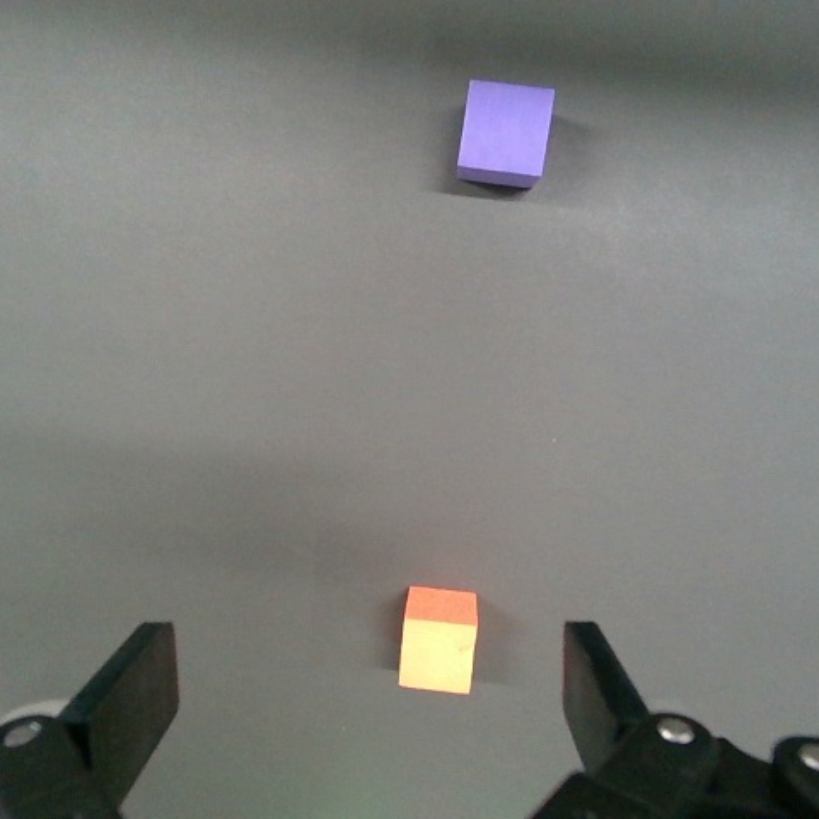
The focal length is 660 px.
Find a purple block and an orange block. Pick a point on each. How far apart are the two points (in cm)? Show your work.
Purple block: at (507, 130), depth ≈ 47.2 cm
Orange block: at (439, 644), depth ≈ 54.8 cm
Difference in the image plane ≈ 39.7 cm
Depth difference = 54.8 − 47.2 = 7.6 cm
Straight-line distance = √(difference in the image plane² + depth difference²) = √(39.7² + 7.6²) = 40.4 cm
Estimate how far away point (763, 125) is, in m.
0.508
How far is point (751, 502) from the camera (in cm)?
55.9
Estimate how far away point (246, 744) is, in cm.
64.0
